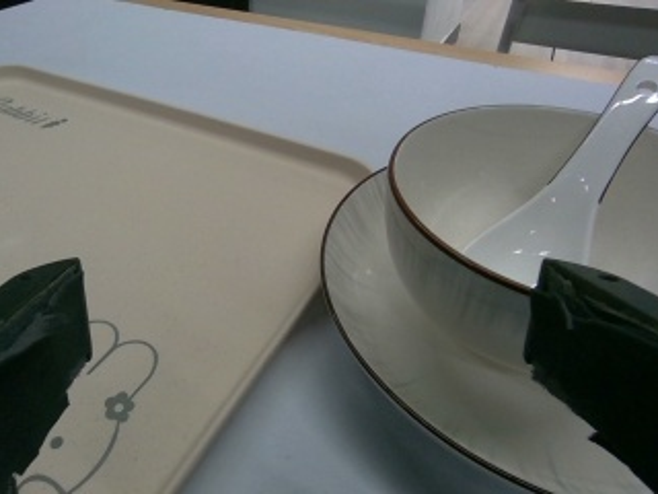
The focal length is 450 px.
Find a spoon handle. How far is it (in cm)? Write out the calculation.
Position in the image: (656, 77)
Endpoints: (603, 111), (636, 135)
Size in pixels = √((636 − 603)² + (135 − 111)²) = 41 px
True size ≈ 1.5 cm
Depth = focal length × true size / size in pixels = 450 × 1.5 / 41 = 16.5 cm
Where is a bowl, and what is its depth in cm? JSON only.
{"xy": [480, 157], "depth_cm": 19.4}
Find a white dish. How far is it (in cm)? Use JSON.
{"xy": [473, 400], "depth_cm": 16.5}
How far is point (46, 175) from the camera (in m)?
0.288
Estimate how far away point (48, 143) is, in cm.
31.9
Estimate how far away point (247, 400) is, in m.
0.175
